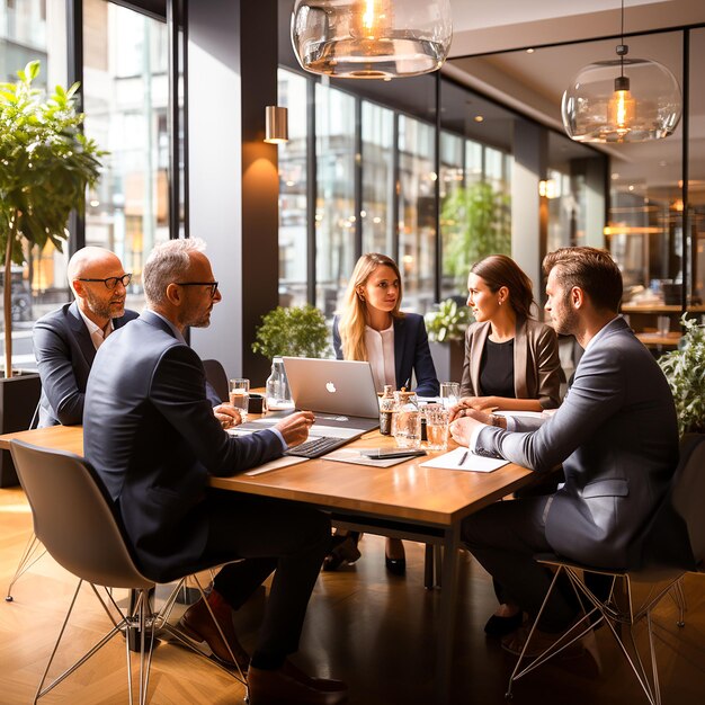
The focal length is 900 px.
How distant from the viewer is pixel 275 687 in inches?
108

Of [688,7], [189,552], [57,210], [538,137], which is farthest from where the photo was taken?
[538,137]

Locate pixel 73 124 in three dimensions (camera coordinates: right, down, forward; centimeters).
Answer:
(-166, -135, 532)

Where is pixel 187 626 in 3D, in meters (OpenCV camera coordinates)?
(-0.58, 0.96, 3.12)

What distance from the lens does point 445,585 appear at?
2.48 m

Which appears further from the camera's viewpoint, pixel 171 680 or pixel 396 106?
pixel 396 106

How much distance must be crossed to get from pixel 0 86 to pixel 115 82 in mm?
1418

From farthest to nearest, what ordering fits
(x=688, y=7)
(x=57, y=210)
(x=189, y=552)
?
1. (x=688, y=7)
2. (x=57, y=210)
3. (x=189, y=552)

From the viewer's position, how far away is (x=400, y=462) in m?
2.85

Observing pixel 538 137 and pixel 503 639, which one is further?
pixel 538 137

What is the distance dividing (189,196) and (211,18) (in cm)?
135

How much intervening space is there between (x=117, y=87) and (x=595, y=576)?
504 cm

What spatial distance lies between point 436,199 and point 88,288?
639 centimetres

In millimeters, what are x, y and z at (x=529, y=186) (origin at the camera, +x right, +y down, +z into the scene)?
(1859, -1741, 9391)

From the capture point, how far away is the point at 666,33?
784 centimetres

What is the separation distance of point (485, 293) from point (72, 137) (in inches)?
110

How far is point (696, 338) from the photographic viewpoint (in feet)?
13.3

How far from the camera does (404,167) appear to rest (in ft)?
31.4

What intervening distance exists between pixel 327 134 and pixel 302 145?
1.18ft

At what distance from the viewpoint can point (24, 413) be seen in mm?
5496

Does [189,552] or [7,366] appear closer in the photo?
[189,552]

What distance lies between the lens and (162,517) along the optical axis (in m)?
2.58

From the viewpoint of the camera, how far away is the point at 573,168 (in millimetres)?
8789
